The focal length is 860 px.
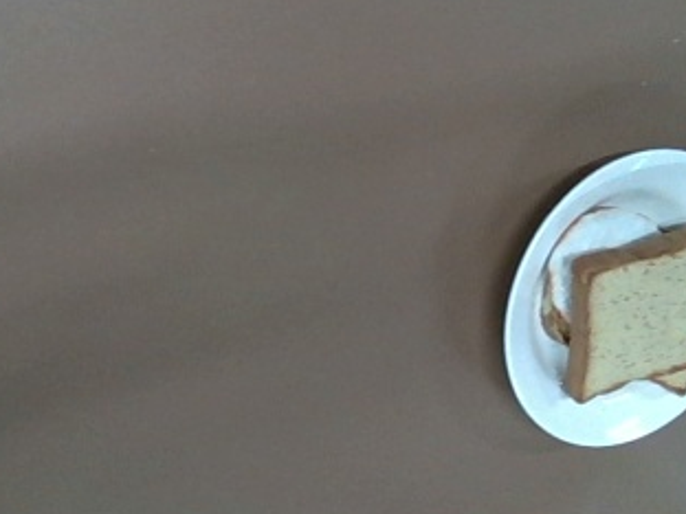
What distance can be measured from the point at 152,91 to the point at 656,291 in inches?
14.24

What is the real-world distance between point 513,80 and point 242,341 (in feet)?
0.815

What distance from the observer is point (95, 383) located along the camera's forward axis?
50.4cm

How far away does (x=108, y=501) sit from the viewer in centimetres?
53.0

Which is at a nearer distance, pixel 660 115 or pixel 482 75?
pixel 482 75

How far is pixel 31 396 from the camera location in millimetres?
487

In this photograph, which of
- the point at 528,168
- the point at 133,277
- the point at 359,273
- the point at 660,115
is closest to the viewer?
the point at 133,277

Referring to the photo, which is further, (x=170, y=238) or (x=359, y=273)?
(x=359, y=273)

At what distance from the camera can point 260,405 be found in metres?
0.562

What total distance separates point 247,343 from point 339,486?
138 millimetres

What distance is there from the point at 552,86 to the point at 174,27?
0.880 feet

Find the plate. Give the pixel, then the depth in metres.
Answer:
(548, 381), 0.645 metres

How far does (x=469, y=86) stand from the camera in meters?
0.567

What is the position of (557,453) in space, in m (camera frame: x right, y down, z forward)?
(0.164, 0.153, 0.697)

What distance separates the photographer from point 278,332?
0.552 m

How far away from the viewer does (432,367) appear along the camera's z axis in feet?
2.027

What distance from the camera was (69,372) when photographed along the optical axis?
0.494m

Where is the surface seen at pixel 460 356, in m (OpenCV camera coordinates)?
(0.081, 0.071, 0.627)
